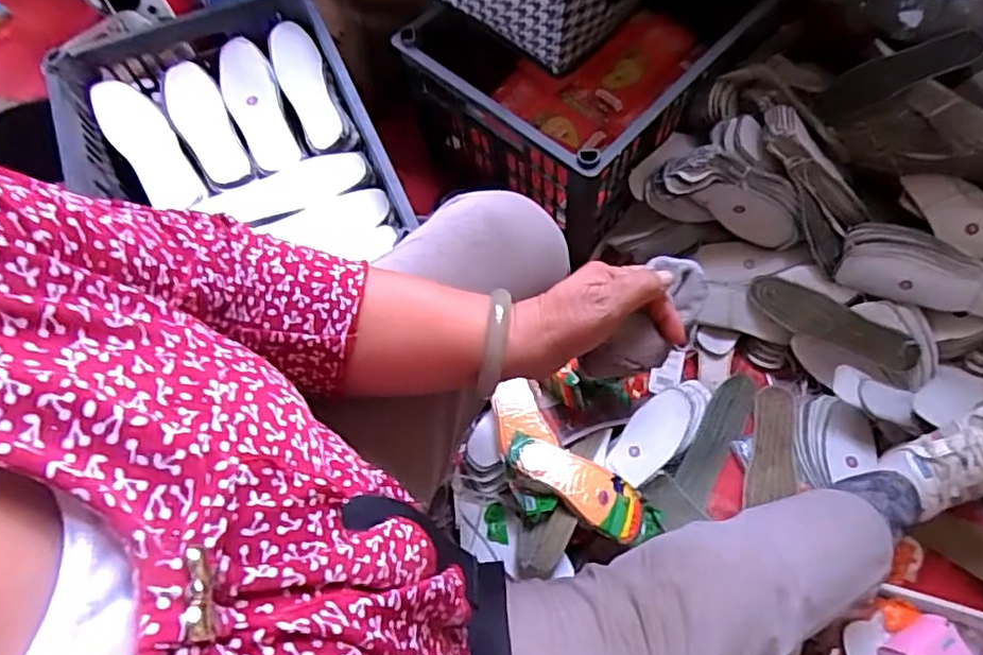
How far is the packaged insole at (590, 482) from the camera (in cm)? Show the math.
Opposite edges: (513, 437), (652, 534)
True span ≈ 20.6 cm
Apparent span = √((652 − 513)² + (534 − 437)²) = 169 px
Focal length ≈ 620 px
Distance = focal length × true span ÷ apparent span = 620 × 20.6 ÷ 169 = 75.6 cm
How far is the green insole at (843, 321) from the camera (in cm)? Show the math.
Opposite edges: (748, 289), (920, 357)
True span ≈ 24.6 cm
Apparent span = √((920 − 748)² + (357 − 289)²) = 185 px
Distance = focal length × true span ÷ apparent span = 620 × 24.6 ÷ 185 = 82.4 cm
